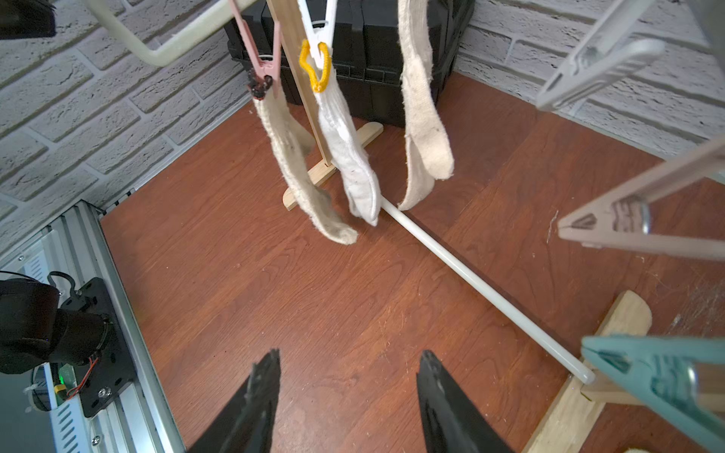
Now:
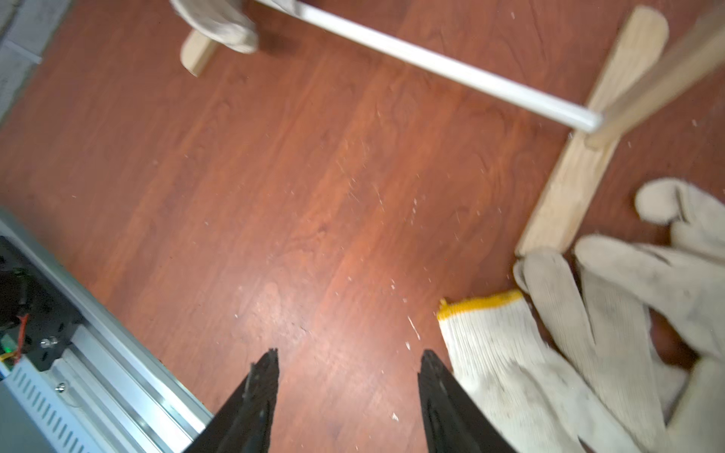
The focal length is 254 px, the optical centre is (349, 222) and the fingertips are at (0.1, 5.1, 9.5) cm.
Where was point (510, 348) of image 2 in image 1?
out of view
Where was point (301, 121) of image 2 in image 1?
[358, 276]
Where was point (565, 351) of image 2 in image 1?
out of view
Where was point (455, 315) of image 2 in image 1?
out of view
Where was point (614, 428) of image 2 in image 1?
out of view
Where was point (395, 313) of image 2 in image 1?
out of view
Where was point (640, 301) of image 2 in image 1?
out of view
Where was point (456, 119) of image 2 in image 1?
[479, 323]
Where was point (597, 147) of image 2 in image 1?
[590, 398]
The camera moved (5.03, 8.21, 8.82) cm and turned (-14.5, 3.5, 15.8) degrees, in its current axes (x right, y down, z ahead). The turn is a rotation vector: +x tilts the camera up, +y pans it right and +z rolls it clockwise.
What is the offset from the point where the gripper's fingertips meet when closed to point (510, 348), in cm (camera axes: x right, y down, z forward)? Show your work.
Same point in image 1: out of view, so can't triangulate
Estimated depth ~ 20.2 cm
Right of the camera ~ 12.8 cm
Down from the camera ~ 9.4 cm
Offset = (right, down, depth) - fingertips = (12.8, 9.4, 20.2) - (0.1, 5.1, 9.5) = (12.7, 4.3, 10.7) cm
Between the fingers? no
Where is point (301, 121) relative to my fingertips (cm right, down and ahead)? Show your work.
Same point in image 1: (358, 276)
Lens distortion: small, but non-square pixels can throw off triangulation
Estimated depth ~ 28.1 cm
Right of the camera ~ -5.3 cm
Down from the camera ~ -10.4 cm
Offset = (right, down, depth) - fingertips = (-5.3, -10.4, 28.1) - (0.1, 5.1, 9.5) = (-5.4, -15.5, 18.6) cm
Between the fingers? no
